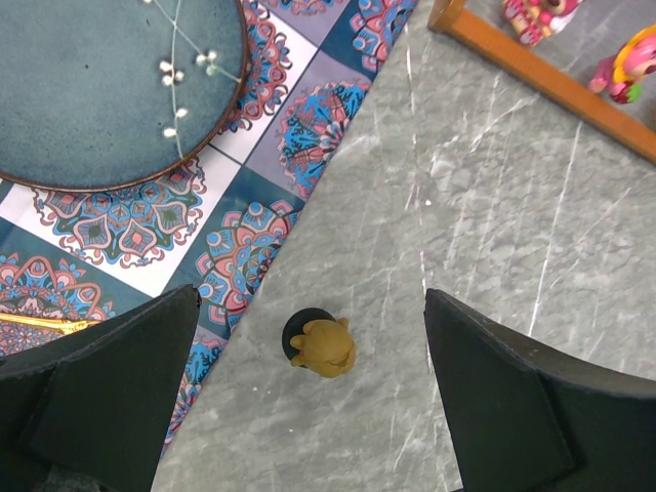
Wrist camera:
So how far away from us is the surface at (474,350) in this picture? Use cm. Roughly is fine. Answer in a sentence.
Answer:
The surface at (474,350) sits 10 cm from the camera.
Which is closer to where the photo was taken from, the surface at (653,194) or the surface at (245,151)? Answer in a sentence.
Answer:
Comparing how far the surface at (653,194) and the surface at (245,151) are from the camera, the nearer is the surface at (245,151).
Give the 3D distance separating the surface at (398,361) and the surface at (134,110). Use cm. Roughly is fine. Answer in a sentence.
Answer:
The distance of the surface at (398,361) from the surface at (134,110) is about 28 cm.
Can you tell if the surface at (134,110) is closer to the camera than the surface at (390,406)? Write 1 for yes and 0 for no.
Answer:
1
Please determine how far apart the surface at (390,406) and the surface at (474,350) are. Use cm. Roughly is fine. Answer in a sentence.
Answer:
The distance from the surface at (390,406) to the surface at (474,350) is 26 cm.
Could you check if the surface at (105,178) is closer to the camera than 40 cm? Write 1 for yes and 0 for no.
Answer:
1
